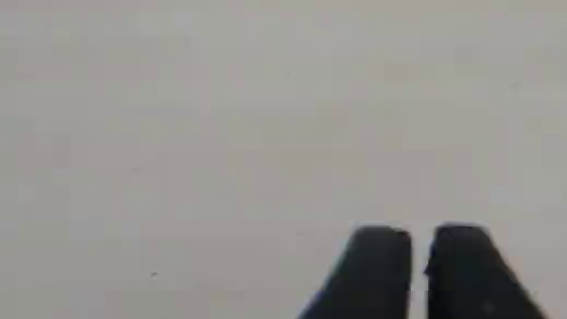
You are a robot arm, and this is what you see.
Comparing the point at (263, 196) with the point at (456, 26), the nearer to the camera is the point at (263, 196).
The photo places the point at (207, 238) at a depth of 37 centimeters.
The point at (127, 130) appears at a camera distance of 43 centimeters.
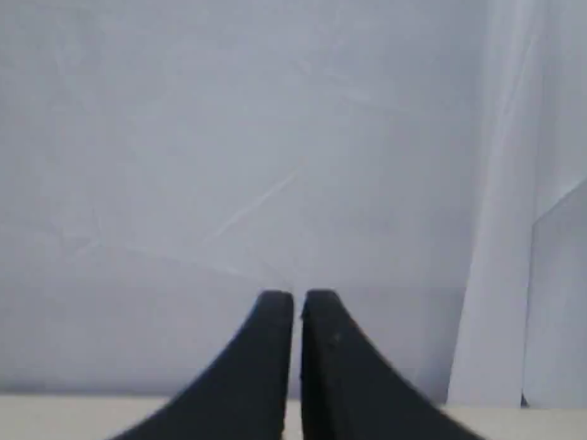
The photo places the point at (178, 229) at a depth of 69 centimeters.
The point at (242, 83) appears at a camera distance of 66 centimeters.
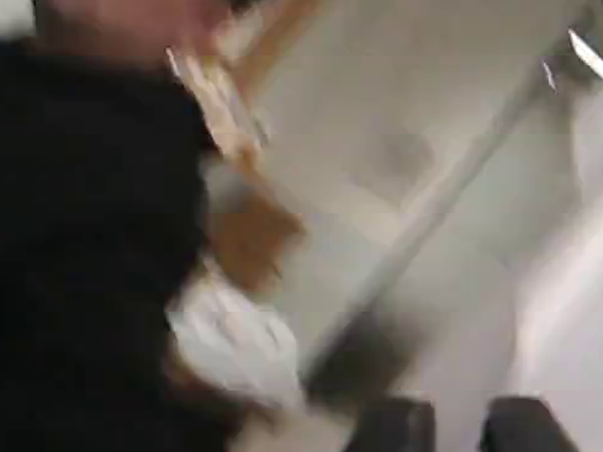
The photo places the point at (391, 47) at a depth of 356 centimeters.
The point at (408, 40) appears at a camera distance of 357 centimeters.
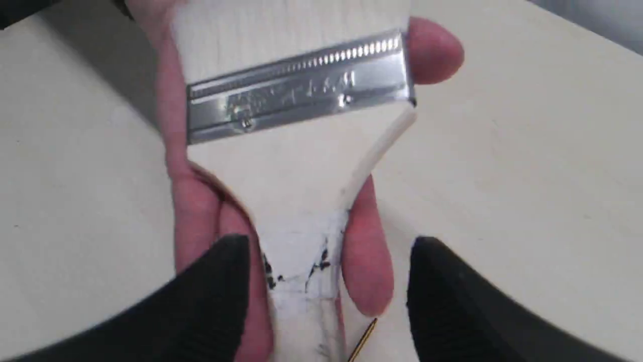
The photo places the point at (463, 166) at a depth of 33 centimeters.
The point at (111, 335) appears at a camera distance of 7 centimeters.
